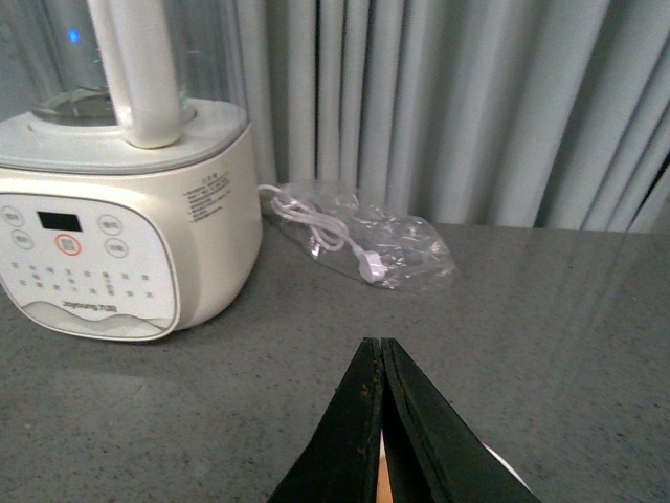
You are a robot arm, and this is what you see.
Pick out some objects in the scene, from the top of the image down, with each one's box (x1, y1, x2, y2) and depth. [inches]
gray curtain: [237, 0, 670, 232], 20.0 in
clear plastic bag: [262, 180, 456, 291], 17.8 in
white power cord: [258, 184, 386, 283], 20.0 in

